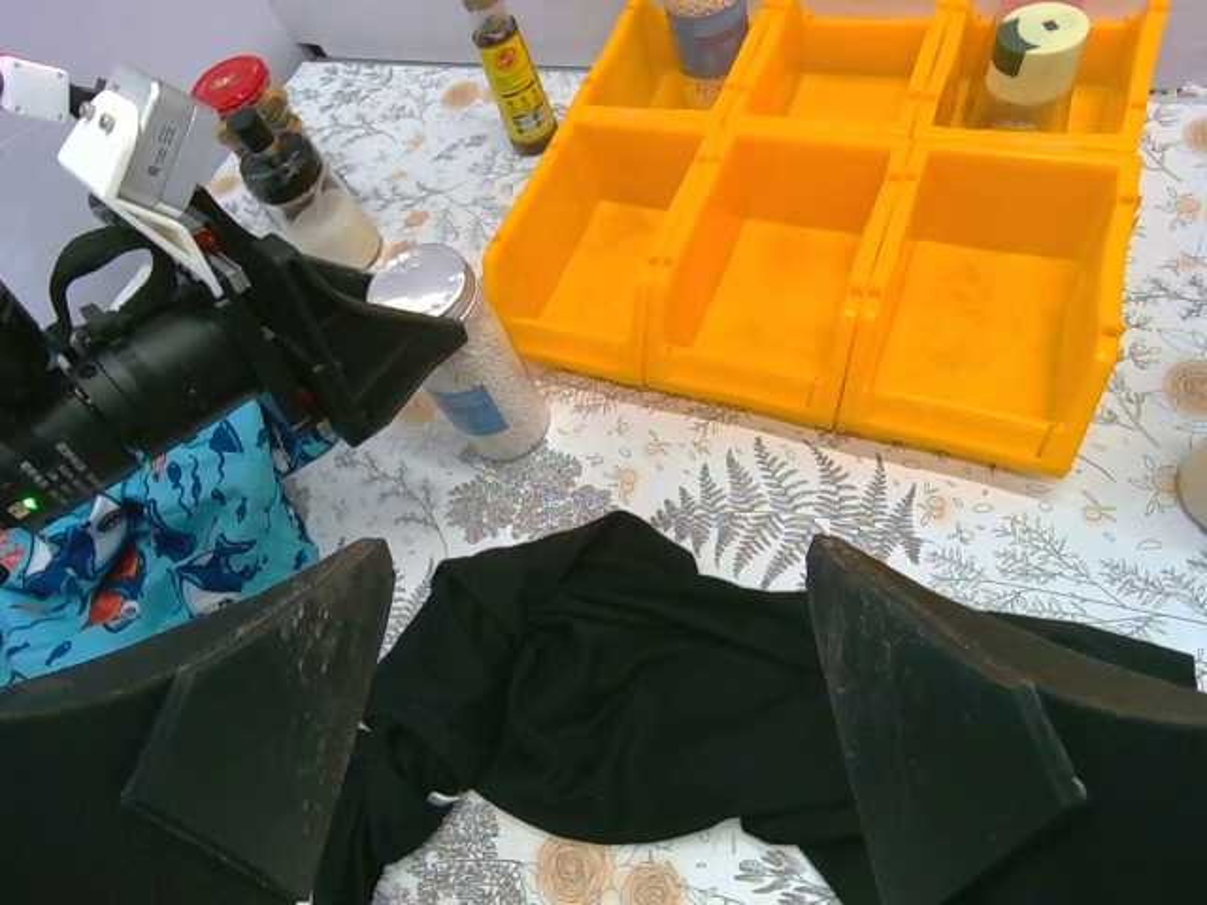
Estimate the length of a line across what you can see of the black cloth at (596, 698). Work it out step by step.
Real size ≈ 16.6 cm
Opposite edges: (596, 523), (596, 841)
Size in pixels = 841 - 523 = 318 px
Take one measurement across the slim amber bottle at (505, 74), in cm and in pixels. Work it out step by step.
Real size ≈ 3.8 cm
Opposite edges: (488, 81), (532, 65)
Size in pixels = √((532 - 488)² + (81 - 65)²) = 47 px
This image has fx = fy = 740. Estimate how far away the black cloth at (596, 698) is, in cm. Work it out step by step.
Distance from the camera = focal length · real size / size in pixels = 740 · 16.6 / 318 = 38.6 cm
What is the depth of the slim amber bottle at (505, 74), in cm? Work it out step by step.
Distance from the camera = focal length · real size / size in pixels = 740 · 3.8 / 47 = 59.8 cm
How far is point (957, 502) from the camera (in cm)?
41.6
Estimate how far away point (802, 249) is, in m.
0.521
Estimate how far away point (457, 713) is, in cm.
37.7
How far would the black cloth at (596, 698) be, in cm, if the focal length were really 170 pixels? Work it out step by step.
Distance from the camera = focal length · real size / size in pixels = 170 · 16.6 / 318 = 8.9 cm
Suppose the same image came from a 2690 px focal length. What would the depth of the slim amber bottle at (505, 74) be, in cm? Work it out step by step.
Distance from the camera = focal length · real size / size in pixels = 2690 · 3.8 / 47 = 217.5 cm
